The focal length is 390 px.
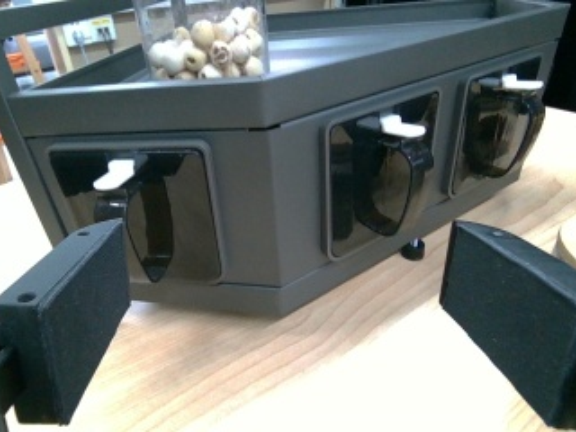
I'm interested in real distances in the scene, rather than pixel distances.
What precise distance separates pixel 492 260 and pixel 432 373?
12.4 cm

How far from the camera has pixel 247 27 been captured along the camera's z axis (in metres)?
0.177

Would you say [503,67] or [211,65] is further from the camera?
[503,67]

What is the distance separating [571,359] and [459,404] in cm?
12.4

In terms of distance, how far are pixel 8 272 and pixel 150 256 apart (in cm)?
15.1

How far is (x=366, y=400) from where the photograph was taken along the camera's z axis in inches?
6.90

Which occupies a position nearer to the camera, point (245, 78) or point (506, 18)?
point (245, 78)

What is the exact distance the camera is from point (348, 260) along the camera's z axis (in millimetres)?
218

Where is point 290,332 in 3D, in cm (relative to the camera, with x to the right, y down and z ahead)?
(0.1, 6.1, 20.7)

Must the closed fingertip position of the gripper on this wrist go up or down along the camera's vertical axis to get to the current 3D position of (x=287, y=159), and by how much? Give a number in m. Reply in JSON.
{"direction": "up", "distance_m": 0.032}

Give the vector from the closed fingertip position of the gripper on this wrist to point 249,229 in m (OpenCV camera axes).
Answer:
(-0.016, -0.001, 0.063)

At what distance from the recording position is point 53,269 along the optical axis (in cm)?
7.0

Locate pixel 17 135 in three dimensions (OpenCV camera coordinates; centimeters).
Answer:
(-12.2, -3.6, 16.5)

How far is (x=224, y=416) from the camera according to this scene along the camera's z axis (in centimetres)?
16.7

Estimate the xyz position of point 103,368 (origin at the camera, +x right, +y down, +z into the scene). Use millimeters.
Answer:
(-92, 76, 186)

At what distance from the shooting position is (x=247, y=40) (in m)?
0.179

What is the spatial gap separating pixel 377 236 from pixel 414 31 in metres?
0.219

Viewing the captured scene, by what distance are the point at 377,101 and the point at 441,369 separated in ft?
0.424

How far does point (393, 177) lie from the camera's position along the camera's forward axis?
0.187 metres

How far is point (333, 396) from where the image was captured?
6.95 inches

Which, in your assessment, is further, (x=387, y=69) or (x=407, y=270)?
(x=407, y=270)

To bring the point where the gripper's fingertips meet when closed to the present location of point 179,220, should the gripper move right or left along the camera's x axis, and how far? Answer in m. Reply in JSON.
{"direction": "left", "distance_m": 0.047}

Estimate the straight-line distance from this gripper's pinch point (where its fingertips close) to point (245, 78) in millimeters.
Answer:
75

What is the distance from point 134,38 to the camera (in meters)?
1.354

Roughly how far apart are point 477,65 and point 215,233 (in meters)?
0.175
